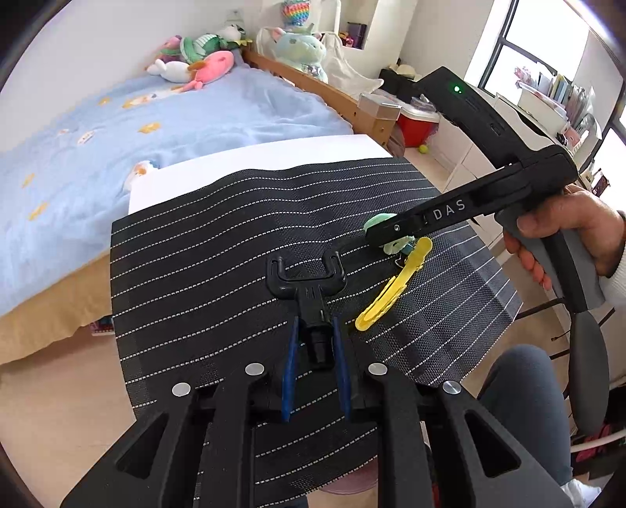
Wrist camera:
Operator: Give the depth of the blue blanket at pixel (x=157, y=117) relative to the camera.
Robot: 493 millimetres
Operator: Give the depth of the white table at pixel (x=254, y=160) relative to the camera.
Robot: 286 millimetres
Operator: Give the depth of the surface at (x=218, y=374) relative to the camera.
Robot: 147 millimetres
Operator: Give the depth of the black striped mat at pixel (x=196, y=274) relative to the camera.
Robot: 186 millimetres
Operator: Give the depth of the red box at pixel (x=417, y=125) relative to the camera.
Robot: 1259 millimetres
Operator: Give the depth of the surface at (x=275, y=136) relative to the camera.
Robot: 384 millimetres
